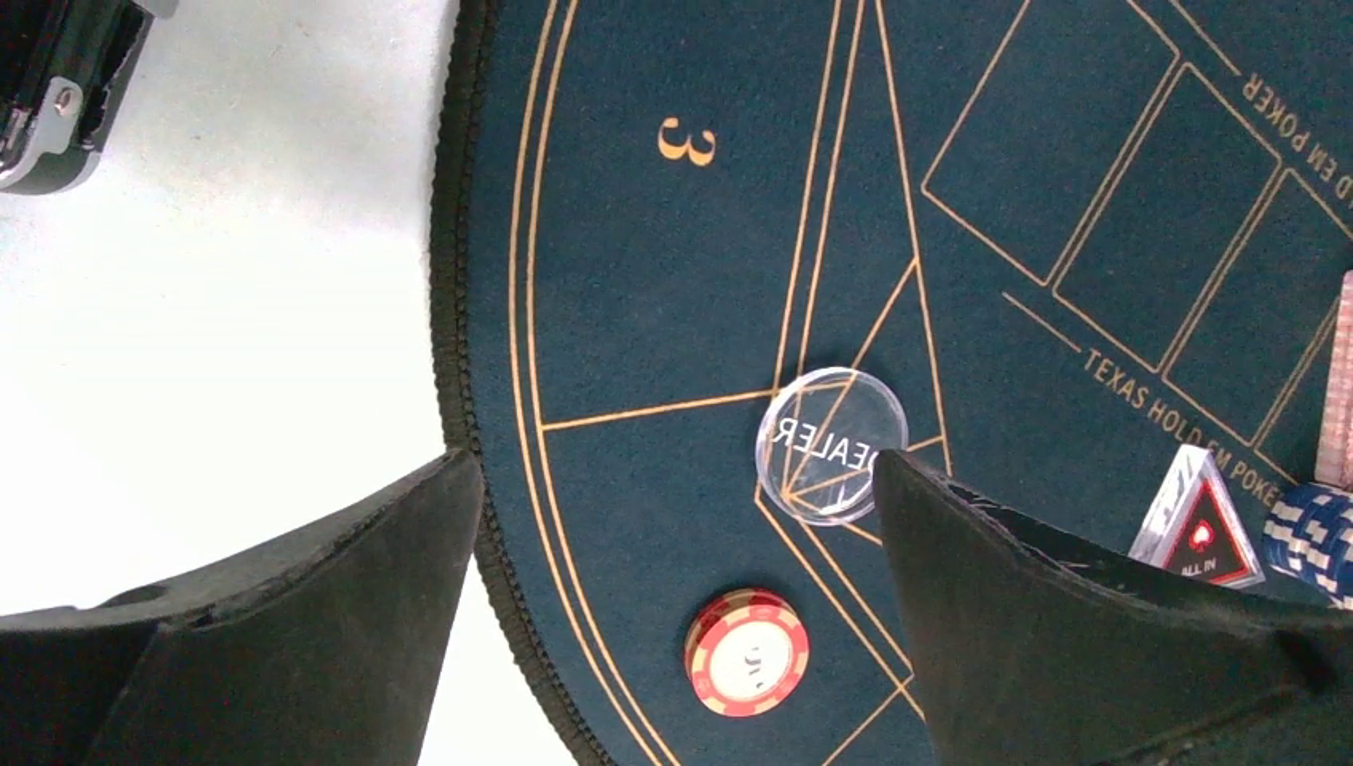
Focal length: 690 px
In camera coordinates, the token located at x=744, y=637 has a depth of 21.6 cm.
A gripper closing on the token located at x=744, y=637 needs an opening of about 3.9 cm.
